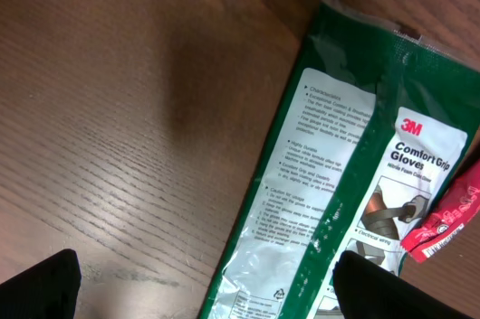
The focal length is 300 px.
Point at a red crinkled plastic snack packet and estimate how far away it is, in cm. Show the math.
Position in the image: (465, 198)
Edges: (444, 196), (470, 219)
Apparent size = sqrt((470 - 444)^2 + (219 - 196)^2) = 35 px
Real size: about 2.4 cm
Depth = focal length * real size / apparent size = 300 * 2.4 / 35 = 20.6 cm
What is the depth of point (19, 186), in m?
0.196
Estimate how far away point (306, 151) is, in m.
0.190
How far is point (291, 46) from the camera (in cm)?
18.7
